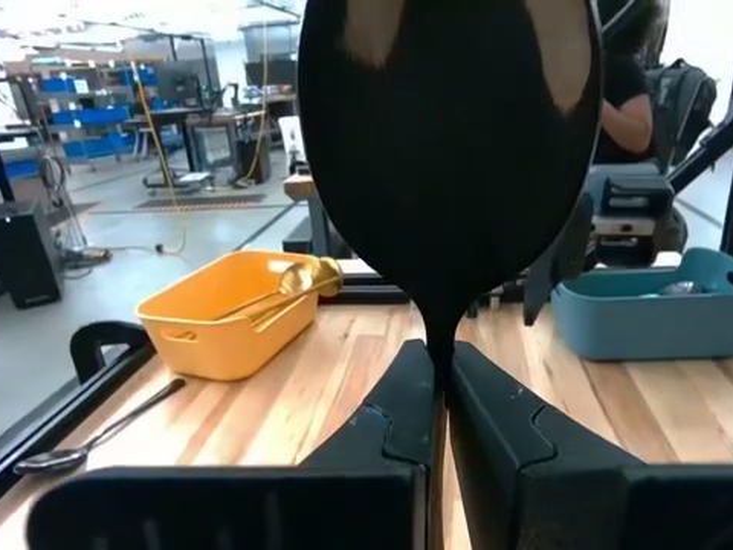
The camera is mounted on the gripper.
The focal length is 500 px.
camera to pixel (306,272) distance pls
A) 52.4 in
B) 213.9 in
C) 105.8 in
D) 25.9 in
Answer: D)
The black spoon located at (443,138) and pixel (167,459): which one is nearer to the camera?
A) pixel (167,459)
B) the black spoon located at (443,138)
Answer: B)
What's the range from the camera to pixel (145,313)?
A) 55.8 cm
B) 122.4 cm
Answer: A)
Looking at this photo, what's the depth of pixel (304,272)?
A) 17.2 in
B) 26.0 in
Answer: B)
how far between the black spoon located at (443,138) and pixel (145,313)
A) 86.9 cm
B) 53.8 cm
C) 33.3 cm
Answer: B)
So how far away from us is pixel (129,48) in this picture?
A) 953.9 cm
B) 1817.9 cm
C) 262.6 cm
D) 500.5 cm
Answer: D)
